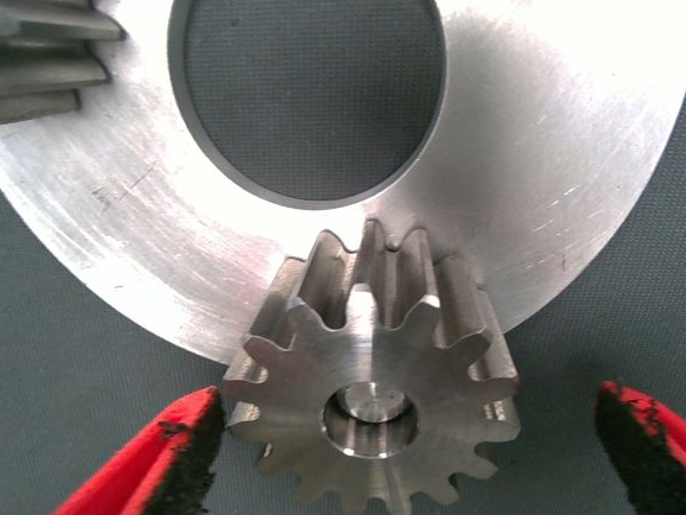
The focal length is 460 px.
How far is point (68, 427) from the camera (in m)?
0.130
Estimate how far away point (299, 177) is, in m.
0.094
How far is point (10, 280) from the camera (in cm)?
10.9
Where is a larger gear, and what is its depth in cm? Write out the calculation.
Position in the image: (376, 380)
Opposite edges: (260, 312), (513, 440)
Size in the image = sqrt((513 - 260)^2 + (440 - 312)^2) = 284 px
Actual size ≈ 5.0 cm
Depth = focal length * actual size / size in the image = 460 * 5.0 / 284 = 8.1 cm
